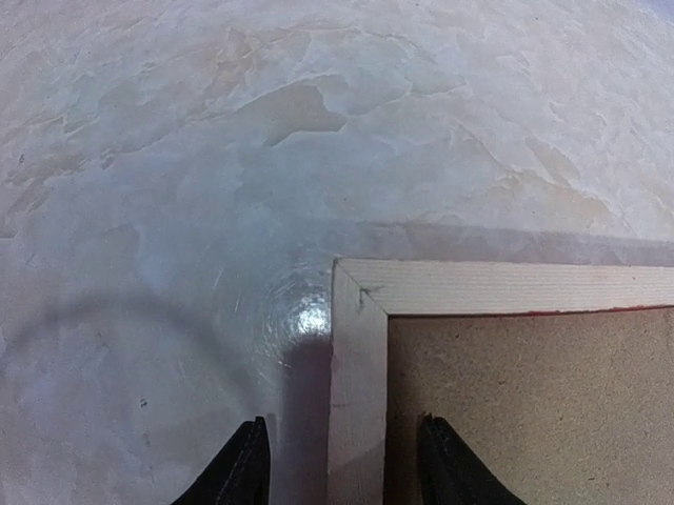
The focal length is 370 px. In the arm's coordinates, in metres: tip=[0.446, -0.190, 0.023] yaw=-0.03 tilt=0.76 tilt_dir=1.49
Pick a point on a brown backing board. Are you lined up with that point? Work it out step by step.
Brown backing board: at (560, 400)
Where the gripper would land, going straight down: (342, 437)
Offset right in the image ≈ 0.073 m
Offset up in the image ≈ 0.003 m
Image right, in the arm's axes = (cos(yaw), sin(yaw)) = (cos(-0.03), sin(-0.03)) = (1.000, -0.030)
Image up, in the arm's axes = (-sin(yaw), cos(yaw)) = (0.030, 1.000)
Move = offset right × image right + offset up × image up = 0.073 × (1.000, -0.030) + 0.003 × (0.030, 1.000) = (0.073, 0.001) m
Target = tip + move = (0.446, -0.190) + (0.073, 0.001) = (0.519, -0.189) m
Length of the move = √(0.073² + 0.001²) = 0.073 m
Lined up (within 0.02 m)? 0.073 ≥ 0.02, so no
